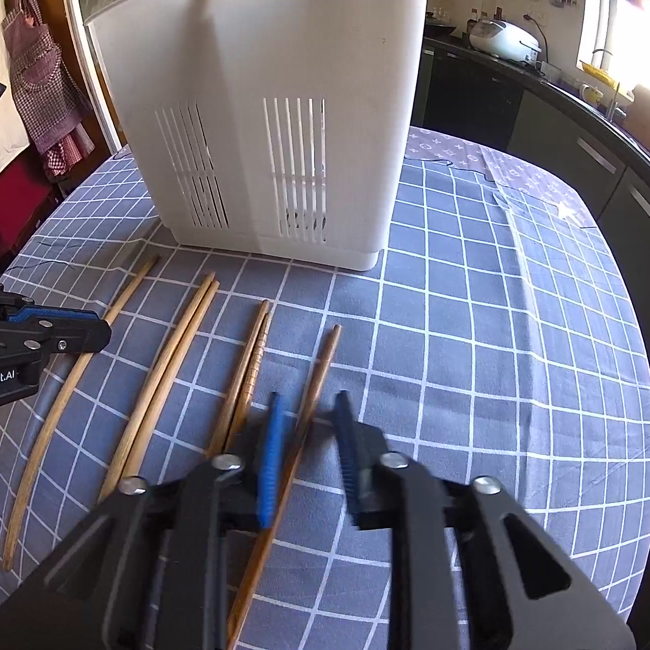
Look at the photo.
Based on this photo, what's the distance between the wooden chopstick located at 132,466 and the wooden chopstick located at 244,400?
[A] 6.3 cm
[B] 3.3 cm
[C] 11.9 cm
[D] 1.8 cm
A
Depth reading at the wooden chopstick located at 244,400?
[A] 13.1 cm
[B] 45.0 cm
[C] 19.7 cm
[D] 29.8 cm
A
